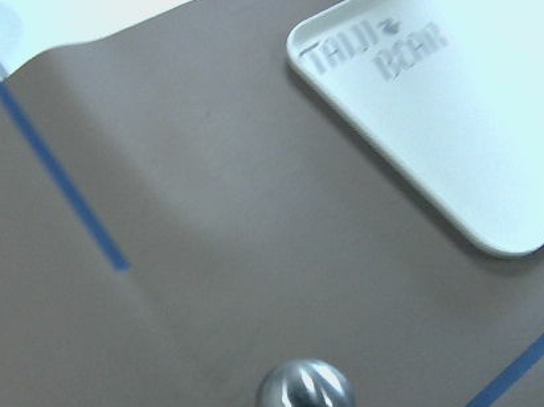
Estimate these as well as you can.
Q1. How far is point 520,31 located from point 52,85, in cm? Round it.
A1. 34 cm.

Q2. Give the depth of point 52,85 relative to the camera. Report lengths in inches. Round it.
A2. 16 in.

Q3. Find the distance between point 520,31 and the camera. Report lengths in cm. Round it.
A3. 47 cm.

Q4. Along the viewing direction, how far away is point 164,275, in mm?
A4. 352 mm.

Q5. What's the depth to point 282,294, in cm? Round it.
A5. 35 cm.

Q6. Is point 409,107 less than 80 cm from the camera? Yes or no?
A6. Yes.

